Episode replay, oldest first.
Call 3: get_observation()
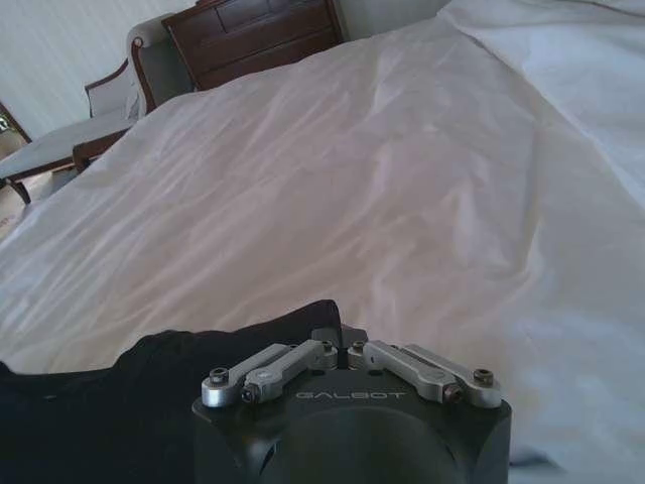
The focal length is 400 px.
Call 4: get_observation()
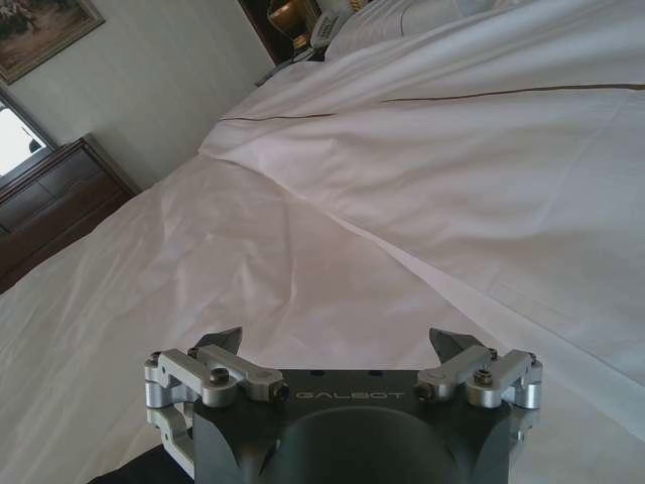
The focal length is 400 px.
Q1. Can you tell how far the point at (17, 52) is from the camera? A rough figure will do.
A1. From the lens, the point at (17, 52) is about 263 cm away.

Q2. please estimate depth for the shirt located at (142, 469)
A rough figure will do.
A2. From the lens, the shirt located at (142, 469) is about 38 cm away.

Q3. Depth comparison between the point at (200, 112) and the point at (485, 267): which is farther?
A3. Comparing the point at (200, 112) with the point at (485, 267), the object at greater depth is the point at (200, 112).

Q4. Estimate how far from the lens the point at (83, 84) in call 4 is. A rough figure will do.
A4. Judging by eye, the point at (83, 84) in call 4 is 284 cm from the camera.

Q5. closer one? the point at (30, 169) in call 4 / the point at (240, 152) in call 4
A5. Of the point at (30, 169) in call 4 and the point at (240, 152) in call 4, the one in front from the camera's view is the point at (240, 152) in call 4.

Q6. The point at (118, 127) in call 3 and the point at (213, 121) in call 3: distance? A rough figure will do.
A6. The distance of the point at (118, 127) in call 3 from the point at (213, 121) in call 3 is about 229 cm.

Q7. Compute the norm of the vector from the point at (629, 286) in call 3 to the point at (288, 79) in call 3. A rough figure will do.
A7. The distance separating the point at (629, 286) in call 3 and the point at (288, 79) in call 3 is roughly 103 cm.

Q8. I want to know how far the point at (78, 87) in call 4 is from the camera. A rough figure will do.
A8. Relative to the camera, the point at (78, 87) in call 4 sits at a depth of 283 cm.

